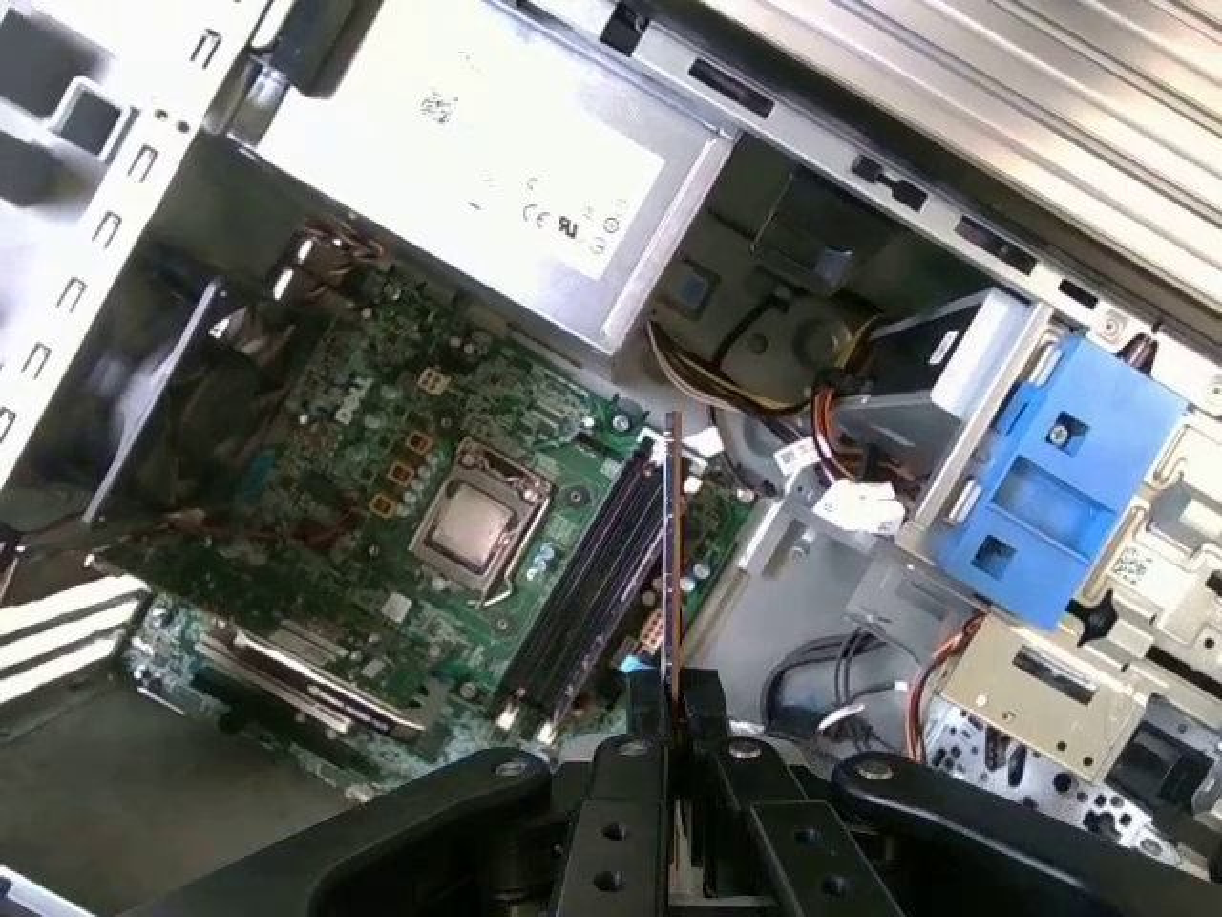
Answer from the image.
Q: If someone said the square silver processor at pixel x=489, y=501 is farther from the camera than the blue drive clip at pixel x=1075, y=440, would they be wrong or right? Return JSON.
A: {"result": "right"}
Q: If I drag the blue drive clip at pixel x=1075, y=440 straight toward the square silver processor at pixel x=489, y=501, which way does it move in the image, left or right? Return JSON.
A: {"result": "left"}
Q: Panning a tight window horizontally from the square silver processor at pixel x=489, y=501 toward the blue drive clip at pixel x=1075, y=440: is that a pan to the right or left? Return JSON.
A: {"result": "right"}
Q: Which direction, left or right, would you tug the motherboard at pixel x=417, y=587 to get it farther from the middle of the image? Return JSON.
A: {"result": "left"}
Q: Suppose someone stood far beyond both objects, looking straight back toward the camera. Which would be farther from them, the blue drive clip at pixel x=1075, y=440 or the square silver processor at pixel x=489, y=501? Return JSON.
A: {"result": "the blue drive clip"}
